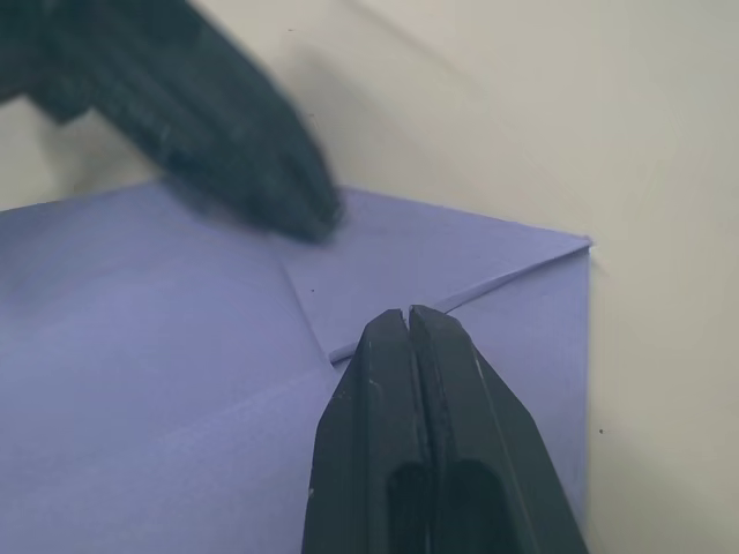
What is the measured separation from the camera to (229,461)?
0.089m

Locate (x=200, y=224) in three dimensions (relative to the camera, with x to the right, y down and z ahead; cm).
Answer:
(-4.4, -1.3, 11.8)

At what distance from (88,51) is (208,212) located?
4.3 centimetres

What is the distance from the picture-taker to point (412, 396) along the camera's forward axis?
0.064 m

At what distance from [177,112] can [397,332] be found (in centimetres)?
7.0

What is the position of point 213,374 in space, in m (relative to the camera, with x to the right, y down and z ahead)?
(-0.034, 0.022, 0.098)

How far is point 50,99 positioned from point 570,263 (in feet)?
0.437

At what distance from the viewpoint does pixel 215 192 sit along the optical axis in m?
0.114

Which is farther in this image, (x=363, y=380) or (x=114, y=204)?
(x=114, y=204)

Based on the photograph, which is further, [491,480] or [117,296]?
[117,296]

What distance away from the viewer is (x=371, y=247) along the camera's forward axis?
116 mm

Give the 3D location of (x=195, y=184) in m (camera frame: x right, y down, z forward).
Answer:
(-0.044, -0.023, 0.114)

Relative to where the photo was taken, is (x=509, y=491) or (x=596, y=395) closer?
(x=509, y=491)

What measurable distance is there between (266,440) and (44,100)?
0.316 ft

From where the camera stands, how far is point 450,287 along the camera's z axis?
0.353ft

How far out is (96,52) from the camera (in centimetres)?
9.5

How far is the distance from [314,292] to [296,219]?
22mm

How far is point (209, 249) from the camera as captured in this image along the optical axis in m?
0.114

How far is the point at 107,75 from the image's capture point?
0.320 ft

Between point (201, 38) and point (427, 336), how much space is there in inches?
3.24

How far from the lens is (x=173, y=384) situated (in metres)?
0.097
